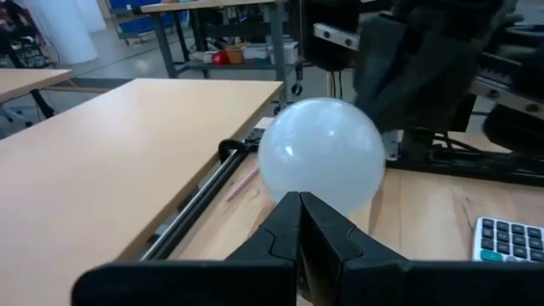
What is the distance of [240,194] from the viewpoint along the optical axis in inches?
20.62

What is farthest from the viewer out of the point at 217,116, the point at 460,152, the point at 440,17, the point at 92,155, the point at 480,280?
the point at 217,116

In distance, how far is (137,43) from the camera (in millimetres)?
4813

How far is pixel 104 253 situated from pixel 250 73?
7.362 ft

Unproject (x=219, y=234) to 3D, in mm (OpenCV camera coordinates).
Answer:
(-88, 127, 444)

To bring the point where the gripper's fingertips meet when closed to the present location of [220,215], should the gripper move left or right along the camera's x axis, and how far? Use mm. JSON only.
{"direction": "left", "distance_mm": 104}

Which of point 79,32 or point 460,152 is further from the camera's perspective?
point 79,32

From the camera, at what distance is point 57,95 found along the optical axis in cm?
326.7

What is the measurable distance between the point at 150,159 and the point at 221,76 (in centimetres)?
213.2

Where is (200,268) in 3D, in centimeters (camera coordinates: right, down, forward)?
(-0.9, 1.4, 3.4)

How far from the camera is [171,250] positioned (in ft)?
1.40

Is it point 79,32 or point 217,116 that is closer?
point 217,116

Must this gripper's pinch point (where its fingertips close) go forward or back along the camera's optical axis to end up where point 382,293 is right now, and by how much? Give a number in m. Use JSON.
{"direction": "back", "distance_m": 0.067}

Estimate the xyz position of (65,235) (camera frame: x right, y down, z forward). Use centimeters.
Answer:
(-36.2, 13.7, 47.0)

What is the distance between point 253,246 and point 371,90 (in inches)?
5.50

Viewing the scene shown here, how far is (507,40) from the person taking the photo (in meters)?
0.64

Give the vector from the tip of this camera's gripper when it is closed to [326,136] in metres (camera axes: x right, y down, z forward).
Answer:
(0.012, -0.027, 0.008)

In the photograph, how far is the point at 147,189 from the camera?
0.56 m

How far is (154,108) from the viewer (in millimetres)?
958

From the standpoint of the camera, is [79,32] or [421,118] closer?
[421,118]

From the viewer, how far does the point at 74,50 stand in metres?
3.85

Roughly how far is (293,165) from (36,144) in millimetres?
995

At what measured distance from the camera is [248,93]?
98.7 centimetres

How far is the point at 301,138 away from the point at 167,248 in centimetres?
38.3

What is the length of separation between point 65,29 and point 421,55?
4.86 metres

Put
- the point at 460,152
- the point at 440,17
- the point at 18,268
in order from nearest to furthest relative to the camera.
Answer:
the point at 440,17 < the point at 18,268 < the point at 460,152

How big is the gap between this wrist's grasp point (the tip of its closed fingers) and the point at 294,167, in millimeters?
16
